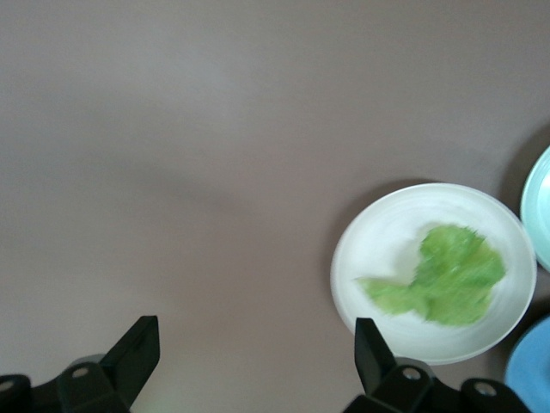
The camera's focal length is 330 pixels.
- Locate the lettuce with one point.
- 448,274
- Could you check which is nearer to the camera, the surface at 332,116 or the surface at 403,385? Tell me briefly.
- The surface at 403,385 is closer.
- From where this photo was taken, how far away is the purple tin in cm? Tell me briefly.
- I'd need a view that shows the purple tin, and this one doesn't.
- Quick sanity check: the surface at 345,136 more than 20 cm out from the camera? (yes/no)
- Yes
